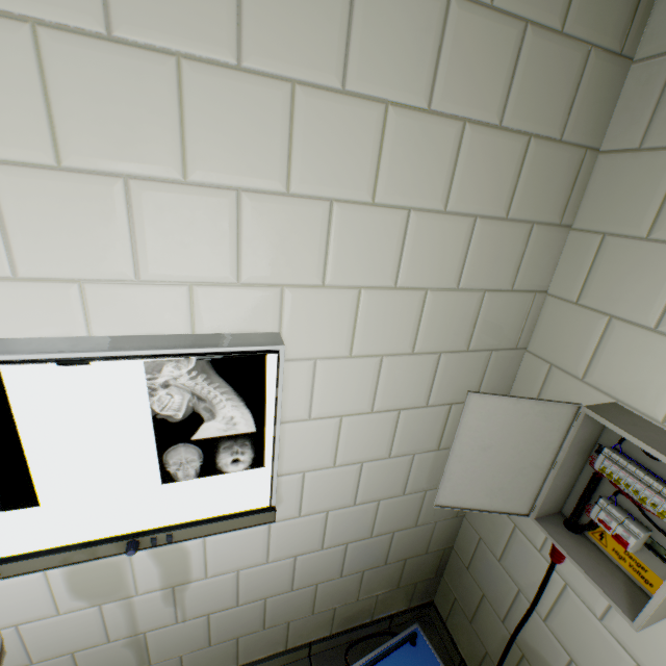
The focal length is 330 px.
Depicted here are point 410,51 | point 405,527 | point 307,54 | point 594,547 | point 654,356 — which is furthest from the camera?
point 405,527

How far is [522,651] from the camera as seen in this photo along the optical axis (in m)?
1.47

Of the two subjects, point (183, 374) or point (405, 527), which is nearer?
point (183, 374)

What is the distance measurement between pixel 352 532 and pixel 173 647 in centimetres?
94

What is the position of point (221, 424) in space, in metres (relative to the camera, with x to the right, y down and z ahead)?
(-0.33, 0.27, 0.99)

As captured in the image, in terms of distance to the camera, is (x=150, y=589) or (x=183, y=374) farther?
(x=150, y=589)

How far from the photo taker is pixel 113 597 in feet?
4.14

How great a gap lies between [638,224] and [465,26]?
777 mm

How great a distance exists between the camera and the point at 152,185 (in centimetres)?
79

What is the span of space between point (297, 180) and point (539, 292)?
1041 millimetres

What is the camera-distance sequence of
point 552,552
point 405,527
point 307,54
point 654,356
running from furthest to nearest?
1. point 405,527
2. point 552,552
3. point 654,356
4. point 307,54

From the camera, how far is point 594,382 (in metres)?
1.17

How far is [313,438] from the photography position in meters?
1.25

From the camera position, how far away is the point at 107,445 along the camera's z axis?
904 mm

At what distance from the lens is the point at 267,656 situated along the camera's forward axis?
175cm

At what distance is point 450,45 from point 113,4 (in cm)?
77

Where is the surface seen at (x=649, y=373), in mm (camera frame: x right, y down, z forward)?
(966, 122, 1016)

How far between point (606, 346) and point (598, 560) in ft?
2.34

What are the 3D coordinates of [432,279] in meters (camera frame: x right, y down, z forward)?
(0.34, -0.18, 1.13)

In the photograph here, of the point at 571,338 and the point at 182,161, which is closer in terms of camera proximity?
the point at 182,161

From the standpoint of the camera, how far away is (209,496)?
1.08m

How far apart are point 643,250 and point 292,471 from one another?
1.39m

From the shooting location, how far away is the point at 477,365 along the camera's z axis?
137cm
